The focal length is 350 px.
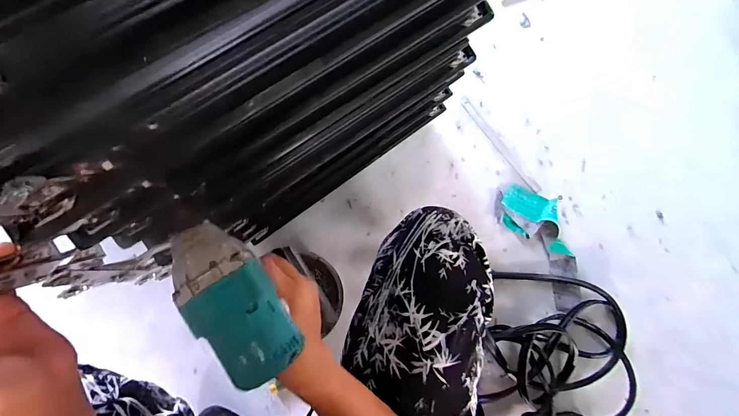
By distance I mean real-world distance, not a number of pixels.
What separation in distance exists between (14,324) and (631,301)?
3.379 feet

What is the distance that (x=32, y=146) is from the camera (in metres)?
0.183

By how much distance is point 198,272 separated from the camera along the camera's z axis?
24.3 cm

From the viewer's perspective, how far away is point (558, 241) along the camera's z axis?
79.7 cm

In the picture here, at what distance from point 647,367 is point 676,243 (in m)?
0.291

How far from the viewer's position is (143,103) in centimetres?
20.8

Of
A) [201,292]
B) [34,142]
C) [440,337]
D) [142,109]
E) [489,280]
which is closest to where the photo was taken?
[34,142]

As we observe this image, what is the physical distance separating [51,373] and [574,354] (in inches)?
33.19

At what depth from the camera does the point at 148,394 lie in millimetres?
466

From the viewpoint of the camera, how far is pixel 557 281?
80.6cm

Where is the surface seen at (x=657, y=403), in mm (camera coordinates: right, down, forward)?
(631, 429, 776)

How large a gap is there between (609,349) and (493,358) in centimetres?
26.3

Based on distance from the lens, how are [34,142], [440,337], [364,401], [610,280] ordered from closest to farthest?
[34,142] → [364,401] → [440,337] → [610,280]

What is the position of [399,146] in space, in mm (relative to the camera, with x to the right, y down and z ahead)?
(67, -138, 796)

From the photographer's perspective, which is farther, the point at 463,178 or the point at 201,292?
the point at 463,178

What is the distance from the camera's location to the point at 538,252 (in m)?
0.808

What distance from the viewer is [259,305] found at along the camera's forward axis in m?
0.250

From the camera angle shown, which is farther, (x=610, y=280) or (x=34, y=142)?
(x=610, y=280)

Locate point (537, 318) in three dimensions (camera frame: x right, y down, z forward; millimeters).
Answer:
(369, 242, 777)

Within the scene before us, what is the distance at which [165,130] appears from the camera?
0.230m

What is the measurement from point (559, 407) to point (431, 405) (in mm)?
514

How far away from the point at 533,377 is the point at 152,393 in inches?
27.42

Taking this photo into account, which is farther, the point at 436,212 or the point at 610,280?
the point at 610,280
